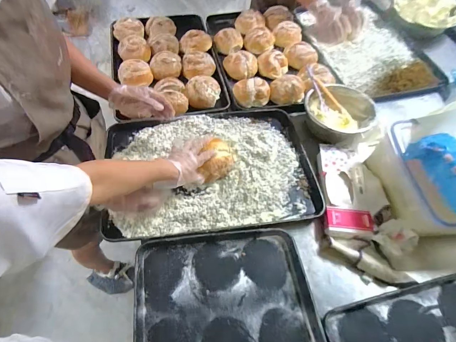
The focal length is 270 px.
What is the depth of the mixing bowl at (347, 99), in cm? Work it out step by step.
Opposite edges: (306, 114), (376, 114)
Physical span ≈ 22.4 cm
Span in pixels = 376 - 306 = 70 px
Distance from the camera = focal length * physical span / span in pixels = 270 * 22.4 / 70 = 86.4 cm
